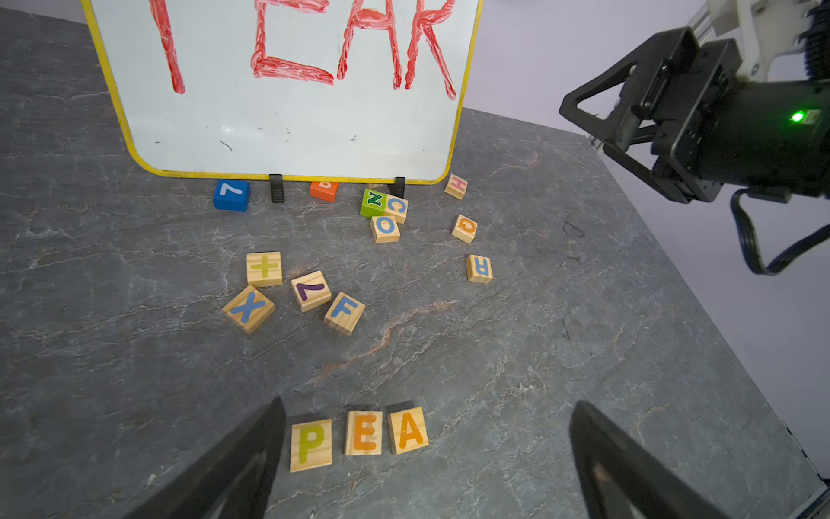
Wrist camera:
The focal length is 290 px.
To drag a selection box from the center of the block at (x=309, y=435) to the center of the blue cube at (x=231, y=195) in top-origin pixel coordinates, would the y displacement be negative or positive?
negative

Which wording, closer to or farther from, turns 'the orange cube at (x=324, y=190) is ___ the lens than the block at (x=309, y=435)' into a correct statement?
farther from

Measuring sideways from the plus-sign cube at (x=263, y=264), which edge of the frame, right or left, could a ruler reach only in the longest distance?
right

